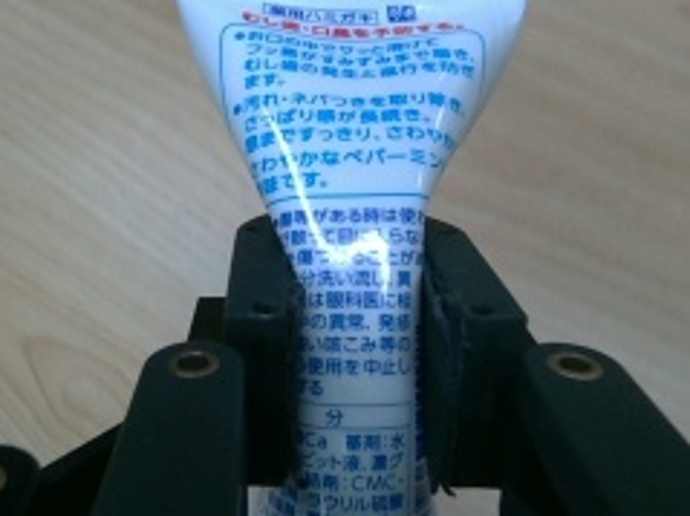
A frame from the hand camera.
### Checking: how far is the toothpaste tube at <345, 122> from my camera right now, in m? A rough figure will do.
About 0.09 m

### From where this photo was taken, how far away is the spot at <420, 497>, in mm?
About 92 mm

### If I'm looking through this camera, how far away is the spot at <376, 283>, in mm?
About 90 mm

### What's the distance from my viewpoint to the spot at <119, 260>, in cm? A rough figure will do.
About 21 cm

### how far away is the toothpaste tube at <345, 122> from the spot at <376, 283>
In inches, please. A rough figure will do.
About 1 in

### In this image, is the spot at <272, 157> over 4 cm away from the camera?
Yes

